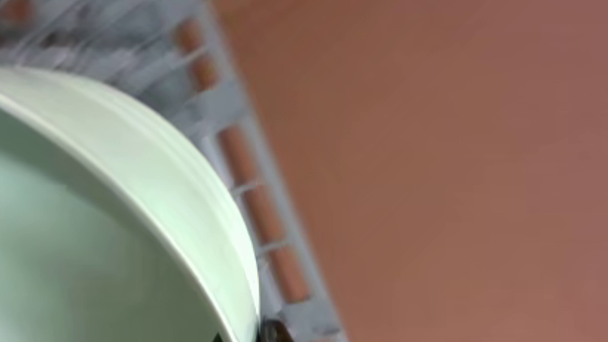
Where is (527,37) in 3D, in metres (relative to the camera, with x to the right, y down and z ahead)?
(0.197, -0.119, 0.449)

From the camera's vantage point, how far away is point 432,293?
1.626ft

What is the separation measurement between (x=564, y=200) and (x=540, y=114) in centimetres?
8.0

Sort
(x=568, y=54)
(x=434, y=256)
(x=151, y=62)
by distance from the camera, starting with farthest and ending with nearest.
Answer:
(x=434, y=256) → (x=568, y=54) → (x=151, y=62)

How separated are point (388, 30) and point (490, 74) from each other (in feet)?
0.340

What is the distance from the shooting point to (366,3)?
1.595ft

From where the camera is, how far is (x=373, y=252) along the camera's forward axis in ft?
1.669

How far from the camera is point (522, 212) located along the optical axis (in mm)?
465

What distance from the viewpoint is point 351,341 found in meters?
0.523

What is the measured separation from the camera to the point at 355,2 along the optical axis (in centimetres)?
48.9

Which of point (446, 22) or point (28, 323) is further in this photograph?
point (446, 22)

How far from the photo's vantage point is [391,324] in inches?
20.10

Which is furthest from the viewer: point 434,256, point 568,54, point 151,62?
point 434,256

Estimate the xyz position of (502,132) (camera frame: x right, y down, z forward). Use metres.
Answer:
(0.181, -0.036, 0.463)

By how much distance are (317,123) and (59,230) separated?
396mm

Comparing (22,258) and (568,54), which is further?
(568,54)

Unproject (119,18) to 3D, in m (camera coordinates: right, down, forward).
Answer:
(-0.146, -0.121, 0.364)

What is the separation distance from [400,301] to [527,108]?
0.221 meters

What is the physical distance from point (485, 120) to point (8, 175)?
426mm

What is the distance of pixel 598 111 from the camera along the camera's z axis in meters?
0.440

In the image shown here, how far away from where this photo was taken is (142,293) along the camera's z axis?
0.443ft

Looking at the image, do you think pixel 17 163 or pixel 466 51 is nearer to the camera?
pixel 17 163

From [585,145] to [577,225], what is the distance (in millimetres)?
71
